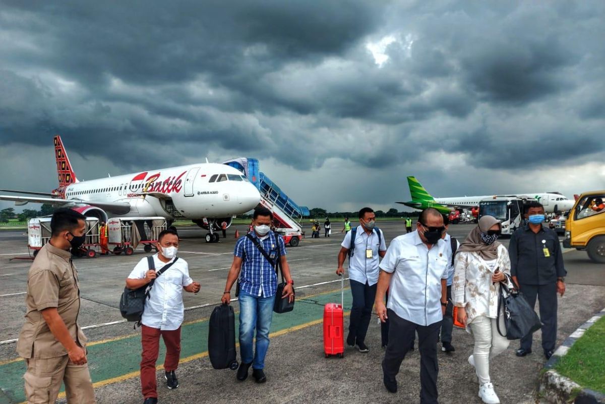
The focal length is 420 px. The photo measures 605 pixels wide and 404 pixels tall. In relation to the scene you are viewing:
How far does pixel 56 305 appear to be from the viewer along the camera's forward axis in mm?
2799

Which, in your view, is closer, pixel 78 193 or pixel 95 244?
pixel 95 244

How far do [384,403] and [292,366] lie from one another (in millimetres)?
1249

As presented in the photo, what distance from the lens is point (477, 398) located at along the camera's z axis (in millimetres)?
3893

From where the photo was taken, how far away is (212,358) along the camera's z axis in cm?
423

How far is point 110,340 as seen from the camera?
5805 mm

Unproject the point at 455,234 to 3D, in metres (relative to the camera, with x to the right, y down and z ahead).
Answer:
(10.85, 2.27, 29.66)

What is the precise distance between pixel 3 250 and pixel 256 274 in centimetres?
2346

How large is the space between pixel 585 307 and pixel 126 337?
7.57m

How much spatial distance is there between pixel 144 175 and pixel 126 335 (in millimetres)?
20719

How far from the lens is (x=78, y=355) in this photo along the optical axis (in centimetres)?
290

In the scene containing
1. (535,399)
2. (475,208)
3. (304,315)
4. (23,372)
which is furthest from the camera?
(475,208)

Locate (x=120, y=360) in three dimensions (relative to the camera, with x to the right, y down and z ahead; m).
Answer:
(-2.18, 1.90, 5.02)

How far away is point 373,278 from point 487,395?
1.84 m

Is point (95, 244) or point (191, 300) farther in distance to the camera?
point (95, 244)

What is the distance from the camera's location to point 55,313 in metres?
2.80

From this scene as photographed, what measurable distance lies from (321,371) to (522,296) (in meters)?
2.19

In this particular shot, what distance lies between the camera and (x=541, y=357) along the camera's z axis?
4.93m

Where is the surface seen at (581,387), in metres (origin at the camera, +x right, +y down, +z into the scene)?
(2.45, 1.62, 3.67)

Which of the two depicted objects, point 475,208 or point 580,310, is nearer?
point 580,310

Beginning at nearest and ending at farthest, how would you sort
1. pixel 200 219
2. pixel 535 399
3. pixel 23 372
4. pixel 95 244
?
pixel 535 399 < pixel 23 372 < pixel 95 244 < pixel 200 219

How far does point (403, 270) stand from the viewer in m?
3.83

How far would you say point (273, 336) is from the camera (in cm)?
588
